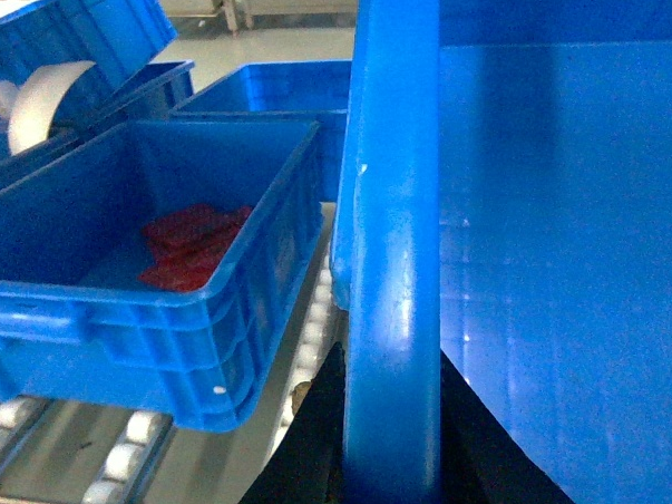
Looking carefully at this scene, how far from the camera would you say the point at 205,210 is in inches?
28.40

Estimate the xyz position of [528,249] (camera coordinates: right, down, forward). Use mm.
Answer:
(108, -2, 251)

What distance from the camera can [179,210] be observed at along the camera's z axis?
2.531ft

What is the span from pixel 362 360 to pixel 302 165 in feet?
1.68

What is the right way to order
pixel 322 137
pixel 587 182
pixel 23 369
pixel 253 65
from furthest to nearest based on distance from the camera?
pixel 253 65 → pixel 322 137 → pixel 23 369 → pixel 587 182

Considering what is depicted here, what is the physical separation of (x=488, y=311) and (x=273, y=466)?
0.647 feet

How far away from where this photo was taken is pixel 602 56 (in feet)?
0.87

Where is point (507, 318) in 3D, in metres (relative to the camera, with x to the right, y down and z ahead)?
(0.090, 0.035, 0.235)

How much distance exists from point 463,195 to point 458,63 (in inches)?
3.33

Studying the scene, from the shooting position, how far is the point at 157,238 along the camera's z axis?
2.143 ft

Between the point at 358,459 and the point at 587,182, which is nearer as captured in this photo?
the point at 358,459

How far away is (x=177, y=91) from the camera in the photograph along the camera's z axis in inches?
39.86

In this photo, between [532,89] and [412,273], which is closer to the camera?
[412,273]

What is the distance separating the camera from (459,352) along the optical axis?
228mm

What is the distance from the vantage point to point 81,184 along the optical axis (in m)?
0.63

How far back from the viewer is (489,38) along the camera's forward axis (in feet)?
0.87

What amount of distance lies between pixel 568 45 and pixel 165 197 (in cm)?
65.7

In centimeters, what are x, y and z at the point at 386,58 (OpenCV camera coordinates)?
(1.0, -4.0, 9.4)

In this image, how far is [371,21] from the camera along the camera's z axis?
10.2cm

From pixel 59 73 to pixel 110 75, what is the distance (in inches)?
4.83

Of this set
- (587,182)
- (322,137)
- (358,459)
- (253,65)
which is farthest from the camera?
(253,65)

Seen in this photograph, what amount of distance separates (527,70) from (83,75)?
0.78 m

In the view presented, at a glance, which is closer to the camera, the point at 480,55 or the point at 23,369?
the point at 480,55
